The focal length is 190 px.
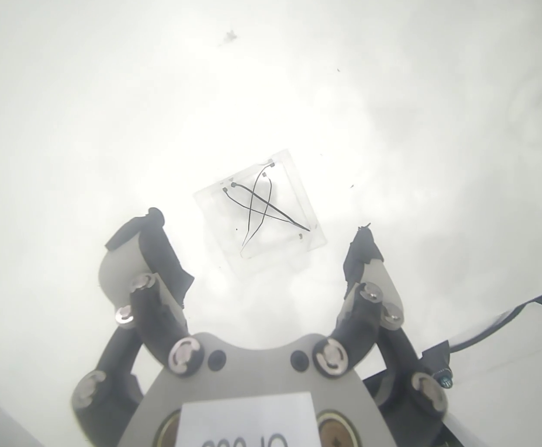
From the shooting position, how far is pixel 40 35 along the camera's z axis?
0.587 ft

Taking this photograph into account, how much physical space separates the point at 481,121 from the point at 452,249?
13.5 centimetres

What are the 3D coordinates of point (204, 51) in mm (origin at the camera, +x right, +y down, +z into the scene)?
(-65, -167, 185)

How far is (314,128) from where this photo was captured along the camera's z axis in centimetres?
20.1

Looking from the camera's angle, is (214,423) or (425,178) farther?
(425,178)

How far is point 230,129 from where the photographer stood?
0.197 metres

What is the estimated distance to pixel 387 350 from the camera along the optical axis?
8.2 centimetres

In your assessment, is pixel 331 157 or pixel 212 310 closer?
pixel 331 157

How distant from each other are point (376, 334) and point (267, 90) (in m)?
0.215

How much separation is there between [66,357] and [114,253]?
0.294 meters

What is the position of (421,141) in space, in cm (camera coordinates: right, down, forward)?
(15.3, -8.4, 20.7)

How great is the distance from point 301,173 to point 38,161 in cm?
28.8

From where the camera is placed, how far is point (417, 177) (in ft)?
0.701

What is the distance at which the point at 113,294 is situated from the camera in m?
0.078

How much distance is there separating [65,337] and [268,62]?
0.401 m

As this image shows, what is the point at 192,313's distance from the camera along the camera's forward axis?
231mm

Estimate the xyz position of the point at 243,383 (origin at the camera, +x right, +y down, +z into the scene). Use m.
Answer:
(-0.008, 0.044, 0.053)

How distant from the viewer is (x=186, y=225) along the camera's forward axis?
213 mm

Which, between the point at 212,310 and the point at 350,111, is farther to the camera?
the point at 212,310

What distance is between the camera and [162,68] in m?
0.186

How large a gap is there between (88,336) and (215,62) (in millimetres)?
352
